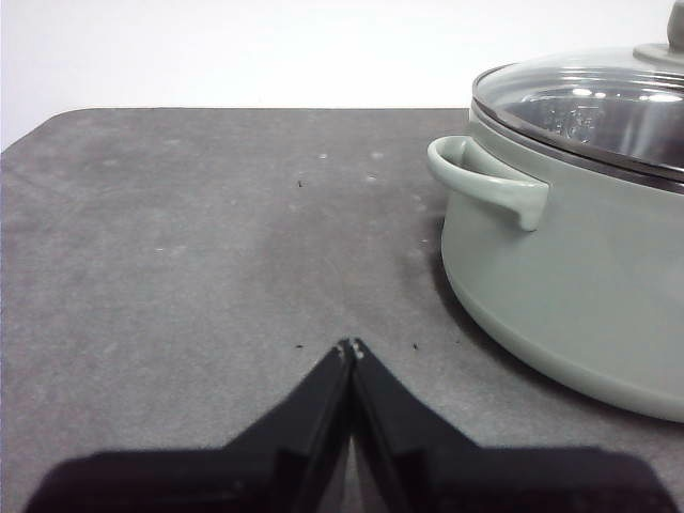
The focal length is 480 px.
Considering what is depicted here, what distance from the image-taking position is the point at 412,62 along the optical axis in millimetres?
731

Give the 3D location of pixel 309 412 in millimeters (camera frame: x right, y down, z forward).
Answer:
(-8, 29, 90)

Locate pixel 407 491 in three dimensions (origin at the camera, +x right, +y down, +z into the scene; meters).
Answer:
(0.008, 0.031, 0.065)

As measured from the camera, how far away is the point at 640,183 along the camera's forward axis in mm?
195

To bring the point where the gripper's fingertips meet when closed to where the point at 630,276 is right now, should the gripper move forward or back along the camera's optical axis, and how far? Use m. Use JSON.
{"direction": "forward", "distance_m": 0.078}

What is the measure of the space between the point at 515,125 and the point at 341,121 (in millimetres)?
486

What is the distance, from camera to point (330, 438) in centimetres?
9.5

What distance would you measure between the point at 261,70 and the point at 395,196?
0.36 meters

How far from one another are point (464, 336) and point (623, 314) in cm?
11.1

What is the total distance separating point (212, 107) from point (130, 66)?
0.397ft

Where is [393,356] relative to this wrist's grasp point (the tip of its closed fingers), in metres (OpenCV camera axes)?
(0.027, 0.034, 0.166)

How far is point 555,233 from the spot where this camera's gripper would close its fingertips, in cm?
13.9

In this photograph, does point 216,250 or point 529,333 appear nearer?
point 529,333

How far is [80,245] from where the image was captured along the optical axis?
39.6 cm

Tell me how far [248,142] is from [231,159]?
0.200 feet

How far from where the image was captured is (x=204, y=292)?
348 mm

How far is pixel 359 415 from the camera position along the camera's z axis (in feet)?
0.34

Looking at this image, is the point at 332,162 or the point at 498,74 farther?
the point at 332,162

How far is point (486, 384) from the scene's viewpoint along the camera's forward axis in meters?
0.28

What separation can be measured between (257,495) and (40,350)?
304 mm

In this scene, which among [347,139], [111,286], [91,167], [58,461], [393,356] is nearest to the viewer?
[58,461]

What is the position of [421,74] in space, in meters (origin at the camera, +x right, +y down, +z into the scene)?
(0.109, -0.279, 0.742)

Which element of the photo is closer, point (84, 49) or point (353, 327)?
point (353, 327)

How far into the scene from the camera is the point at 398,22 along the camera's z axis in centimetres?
69.9

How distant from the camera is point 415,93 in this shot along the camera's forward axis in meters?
0.76

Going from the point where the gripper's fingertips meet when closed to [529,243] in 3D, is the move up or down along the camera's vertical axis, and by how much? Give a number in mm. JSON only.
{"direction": "up", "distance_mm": 34}

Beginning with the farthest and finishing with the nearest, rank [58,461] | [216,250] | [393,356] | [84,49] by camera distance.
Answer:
[84,49] → [216,250] → [393,356] → [58,461]
